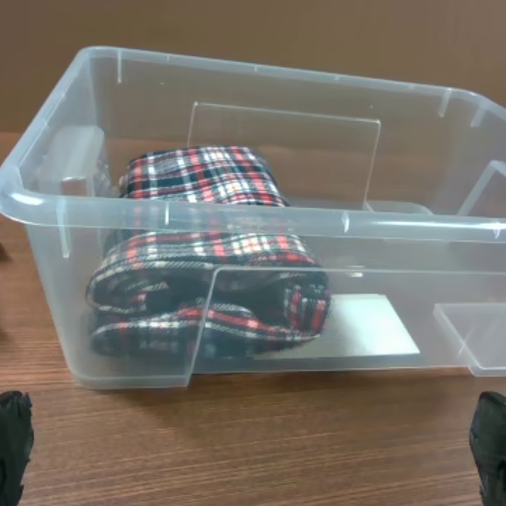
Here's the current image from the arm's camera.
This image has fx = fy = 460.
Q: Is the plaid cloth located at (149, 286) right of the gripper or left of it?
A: Pretty sure it's left.
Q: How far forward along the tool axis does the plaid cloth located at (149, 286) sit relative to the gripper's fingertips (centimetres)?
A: Estimated 12.2 centimetres.
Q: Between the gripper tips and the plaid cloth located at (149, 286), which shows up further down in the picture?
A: The gripper tips are further down in the picture.
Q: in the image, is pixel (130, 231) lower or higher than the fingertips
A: In the image, pixel (130, 231) appears higher than the fingertips.
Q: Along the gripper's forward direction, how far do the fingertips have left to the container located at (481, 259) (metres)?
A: 0.148 metres in the pointing direction.
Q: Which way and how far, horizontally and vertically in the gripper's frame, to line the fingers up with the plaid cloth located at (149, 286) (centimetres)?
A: You'd move 5.1 centimetres to the left and 3.9 centimetres down.
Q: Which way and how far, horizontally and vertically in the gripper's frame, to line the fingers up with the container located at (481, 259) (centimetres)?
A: The in-plane displacement from the gripper axis to the container located at (481, 259) amounts to 12.2 centimetres to the right and 3.8 centimetres down.
